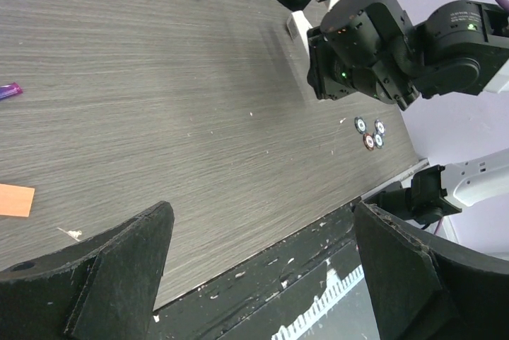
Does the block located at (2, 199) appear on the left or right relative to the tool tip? Left.
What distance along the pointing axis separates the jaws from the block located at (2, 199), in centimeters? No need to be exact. 6 centimeters.
